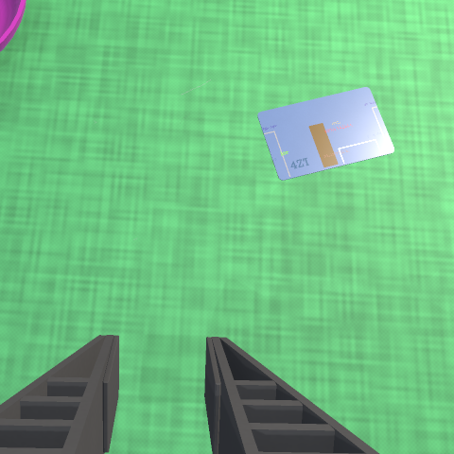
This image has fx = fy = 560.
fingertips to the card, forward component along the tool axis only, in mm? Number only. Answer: 287
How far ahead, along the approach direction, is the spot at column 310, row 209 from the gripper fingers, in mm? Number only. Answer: 263
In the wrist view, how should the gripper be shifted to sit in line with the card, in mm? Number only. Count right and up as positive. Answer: [113, 44]
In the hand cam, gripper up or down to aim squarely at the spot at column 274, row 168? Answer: up
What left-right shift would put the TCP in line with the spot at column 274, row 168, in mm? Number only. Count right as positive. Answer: 76
